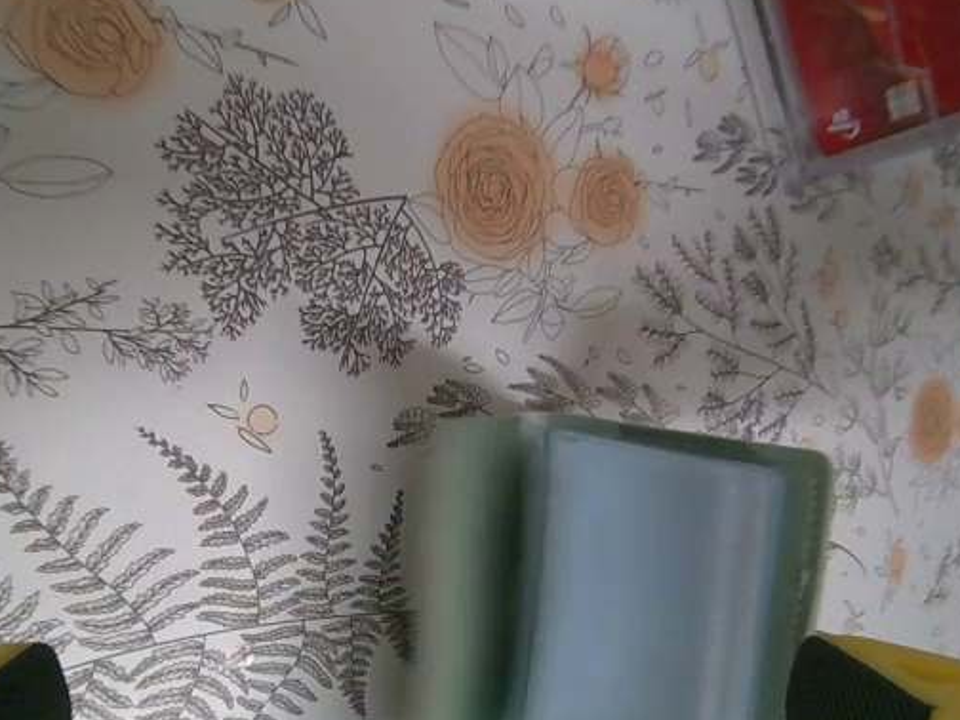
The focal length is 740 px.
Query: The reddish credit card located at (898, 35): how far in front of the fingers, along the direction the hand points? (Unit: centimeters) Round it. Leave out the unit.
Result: 20
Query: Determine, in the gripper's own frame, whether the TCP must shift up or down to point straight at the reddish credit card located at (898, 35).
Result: up
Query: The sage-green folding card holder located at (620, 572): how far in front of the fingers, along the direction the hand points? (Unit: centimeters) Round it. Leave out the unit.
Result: 7
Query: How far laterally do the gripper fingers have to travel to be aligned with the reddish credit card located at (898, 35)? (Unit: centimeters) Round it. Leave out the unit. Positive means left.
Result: -16
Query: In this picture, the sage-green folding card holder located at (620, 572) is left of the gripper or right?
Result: right
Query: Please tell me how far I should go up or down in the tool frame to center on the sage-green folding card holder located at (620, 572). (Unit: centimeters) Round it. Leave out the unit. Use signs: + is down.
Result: 4
